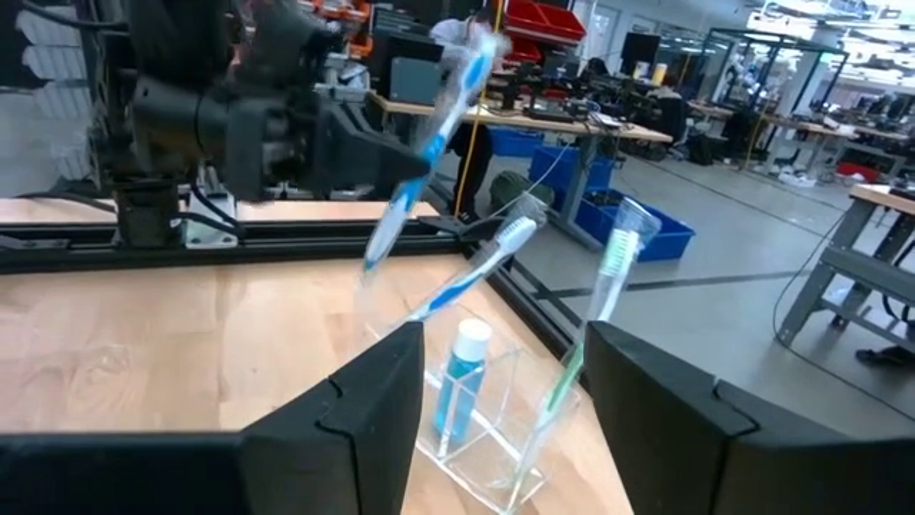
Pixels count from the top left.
**Figure out if the end effector must move up or down in its own image frame to point at the toothpaste tube at (461, 375). Reply in plain English.**
To face the toothpaste tube at (461, 375) head-on, the arm should shift in its camera frame down.

**How far away along the pointing direction is the toothpaste tube at (461, 375) from the gripper fingertips? Reply in plain English.**
The axial distance from the jaws to the toothpaste tube at (461, 375) is 17 centimeters.

**Q: lateral offset of the toothpaste tube at (461, 375) from the end effector's fingertips. Reply in plain English.**
The off-center distance of the toothpaste tube at (461, 375) from the gripper centerline is 1 centimeter to the left.

